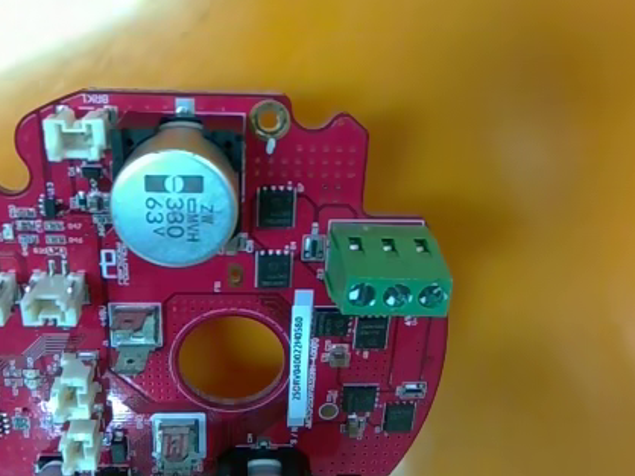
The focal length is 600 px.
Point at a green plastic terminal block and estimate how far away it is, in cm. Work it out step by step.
Location: (388, 269)
Opposite edges: (325, 267), (448, 270)
Size in pixels = √((448 - 325)² + (270 - 267)²) = 123 px
Actual size ≈ 1.9 cm
Distance = focal length · actual size / size in pixels = 600 · 1.9 / 123 = 9.3 cm
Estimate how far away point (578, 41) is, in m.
0.102
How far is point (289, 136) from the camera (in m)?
0.092
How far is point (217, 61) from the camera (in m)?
0.107
